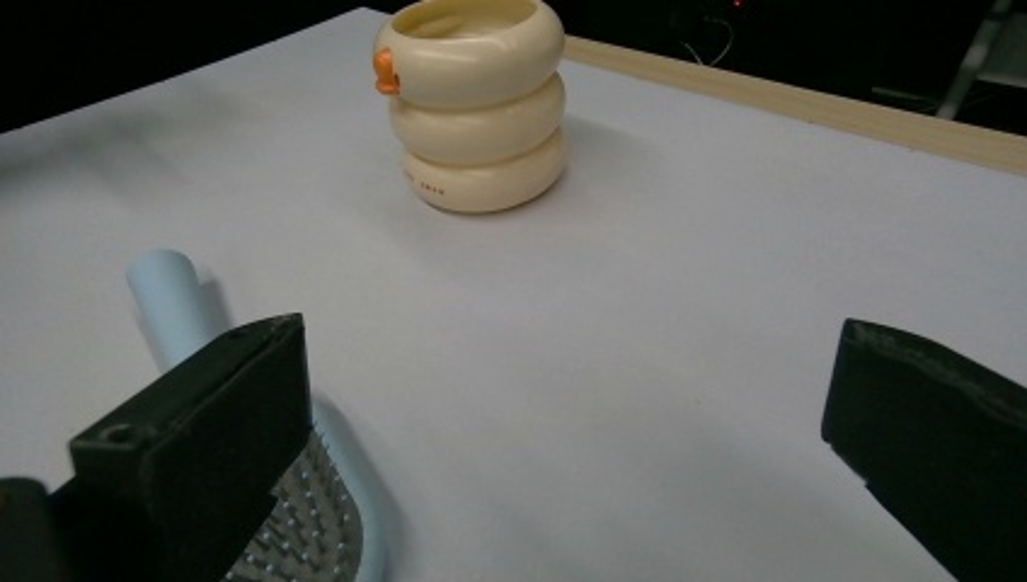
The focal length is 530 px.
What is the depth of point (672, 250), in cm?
27.4
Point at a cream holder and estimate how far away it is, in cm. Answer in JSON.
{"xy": [468, 54], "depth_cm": 24.6}
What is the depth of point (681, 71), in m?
0.473
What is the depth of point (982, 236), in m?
0.260
